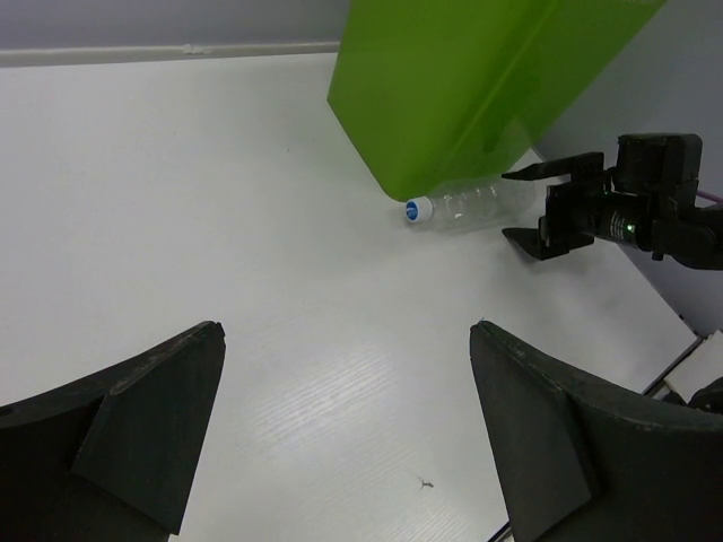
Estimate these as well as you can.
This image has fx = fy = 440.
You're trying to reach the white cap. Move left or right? Right
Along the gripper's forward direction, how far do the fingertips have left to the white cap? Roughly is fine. 13 in
